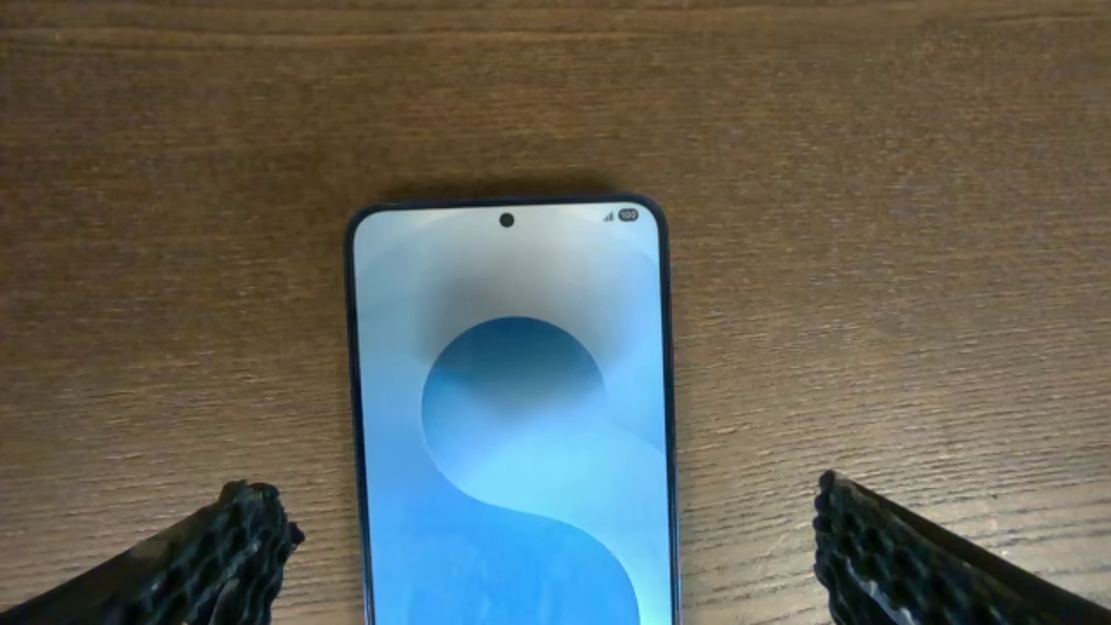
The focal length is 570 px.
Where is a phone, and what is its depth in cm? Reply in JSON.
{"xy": [511, 301], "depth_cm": 13.1}
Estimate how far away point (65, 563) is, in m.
0.140
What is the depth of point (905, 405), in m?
0.152
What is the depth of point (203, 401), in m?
0.141
